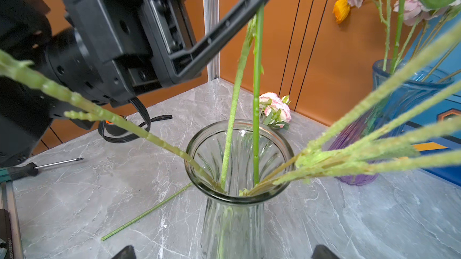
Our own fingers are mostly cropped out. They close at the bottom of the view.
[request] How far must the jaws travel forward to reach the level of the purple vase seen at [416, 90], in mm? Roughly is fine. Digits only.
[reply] 205
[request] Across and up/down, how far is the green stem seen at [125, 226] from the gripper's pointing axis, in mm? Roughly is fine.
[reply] left: 182, then down: 180
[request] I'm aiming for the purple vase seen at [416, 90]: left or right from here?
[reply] right
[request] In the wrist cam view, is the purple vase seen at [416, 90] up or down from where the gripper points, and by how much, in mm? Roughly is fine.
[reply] up: 46
